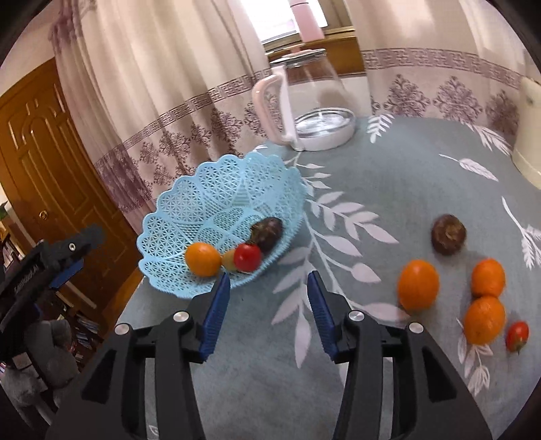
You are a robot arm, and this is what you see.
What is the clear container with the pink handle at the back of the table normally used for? Holding and pouring liquids
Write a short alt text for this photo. A black gripper reaches over a table with a leaf-patterned cloth, where colourful fruits lie in and around a tilted blue basket.
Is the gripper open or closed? It is open.
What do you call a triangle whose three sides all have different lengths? It is called a scalene triangle.
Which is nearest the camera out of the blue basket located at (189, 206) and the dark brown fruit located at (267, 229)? The dark brown fruit is closest.
